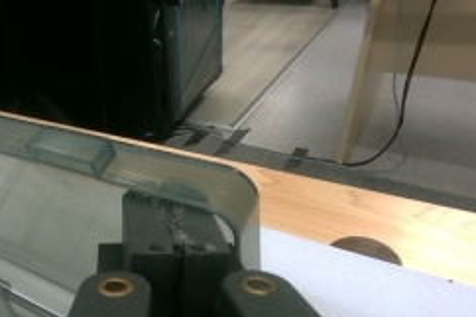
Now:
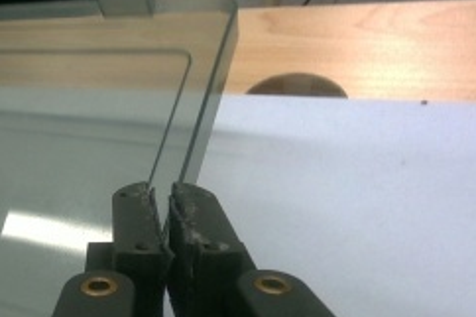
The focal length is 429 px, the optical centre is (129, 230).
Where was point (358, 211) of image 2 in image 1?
out of view
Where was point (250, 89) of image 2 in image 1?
[334, 241]
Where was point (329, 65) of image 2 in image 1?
[392, 239]
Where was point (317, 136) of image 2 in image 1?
[378, 285]
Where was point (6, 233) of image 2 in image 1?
hidden
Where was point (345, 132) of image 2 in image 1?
[396, 287]
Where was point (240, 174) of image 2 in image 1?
[325, 296]
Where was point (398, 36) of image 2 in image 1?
[443, 230]
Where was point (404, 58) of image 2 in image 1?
[445, 246]
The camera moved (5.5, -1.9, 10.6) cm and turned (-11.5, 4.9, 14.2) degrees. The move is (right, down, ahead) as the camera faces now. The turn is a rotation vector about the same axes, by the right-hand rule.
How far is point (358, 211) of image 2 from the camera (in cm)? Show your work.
Match in image 1: out of view, so can't triangulate
Depth ≈ 14.3 cm
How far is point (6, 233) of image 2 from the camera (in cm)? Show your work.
Match in image 1: hidden, so can't triangulate
Depth ≈ 17.3 cm
